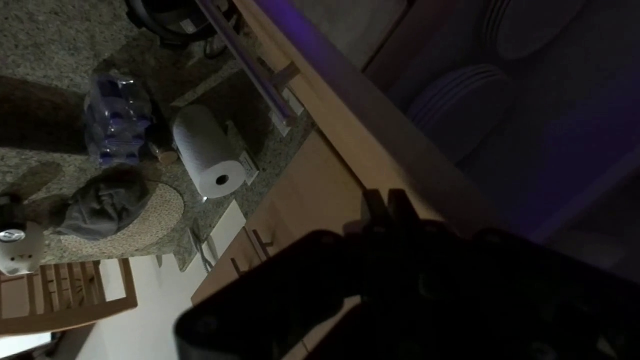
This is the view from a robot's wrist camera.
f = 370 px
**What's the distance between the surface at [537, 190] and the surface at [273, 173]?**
approximately 72.2 centimeters

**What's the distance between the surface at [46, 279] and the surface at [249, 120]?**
approximately 95.9 centimeters

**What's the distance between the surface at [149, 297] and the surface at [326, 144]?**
approximately 138.9 centimeters

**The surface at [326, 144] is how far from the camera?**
approximately 64.0 centimeters

